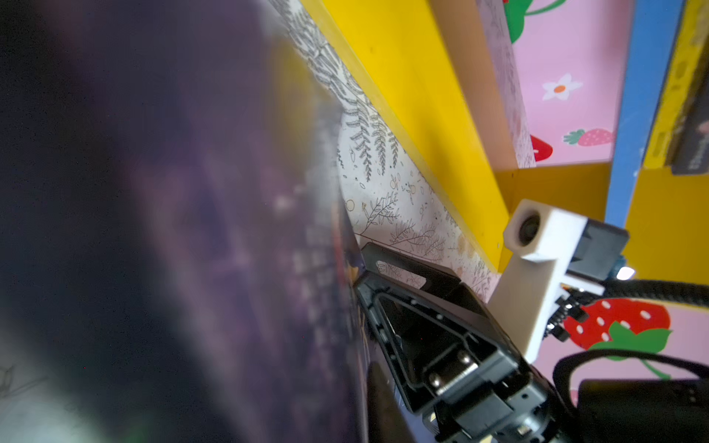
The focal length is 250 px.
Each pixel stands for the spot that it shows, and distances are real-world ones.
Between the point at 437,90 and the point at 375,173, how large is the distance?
10.9 centimetres

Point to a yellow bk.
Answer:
[672,88]

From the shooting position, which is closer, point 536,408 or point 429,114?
point 536,408

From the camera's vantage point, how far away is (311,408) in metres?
0.069

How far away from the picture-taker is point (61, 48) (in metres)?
0.082

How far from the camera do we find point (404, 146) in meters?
0.219

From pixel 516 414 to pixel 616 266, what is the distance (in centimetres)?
10.6

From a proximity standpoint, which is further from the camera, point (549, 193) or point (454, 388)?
point (549, 193)

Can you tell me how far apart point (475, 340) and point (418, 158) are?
15.1 centimetres

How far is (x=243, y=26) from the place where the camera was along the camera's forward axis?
4.74 inches

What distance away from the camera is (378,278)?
143mm

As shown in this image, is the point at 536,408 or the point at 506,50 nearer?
the point at 536,408

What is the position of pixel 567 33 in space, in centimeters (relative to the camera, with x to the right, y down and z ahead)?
(37.9, -31.7, 42.1)

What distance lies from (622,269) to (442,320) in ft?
0.433

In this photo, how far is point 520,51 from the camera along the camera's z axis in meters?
0.465

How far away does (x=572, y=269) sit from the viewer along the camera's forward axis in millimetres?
142

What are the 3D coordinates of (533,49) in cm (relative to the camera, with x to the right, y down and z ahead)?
(34.9, -31.7, 45.7)

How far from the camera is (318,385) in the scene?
16.2 centimetres
